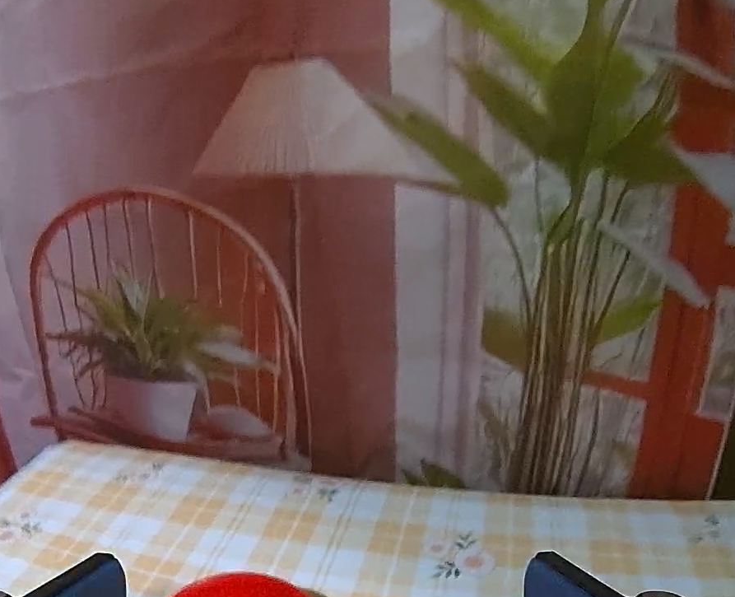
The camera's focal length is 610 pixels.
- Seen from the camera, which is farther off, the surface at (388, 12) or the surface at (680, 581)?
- The surface at (388, 12)
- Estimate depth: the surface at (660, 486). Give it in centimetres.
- Around 64.5 cm
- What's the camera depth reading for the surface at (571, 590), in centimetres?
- Around 10.3 cm
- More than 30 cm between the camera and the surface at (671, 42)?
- Yes
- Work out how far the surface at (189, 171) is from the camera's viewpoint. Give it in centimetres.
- Around 68.2 cm
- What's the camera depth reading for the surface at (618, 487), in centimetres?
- Around 65.8 cm
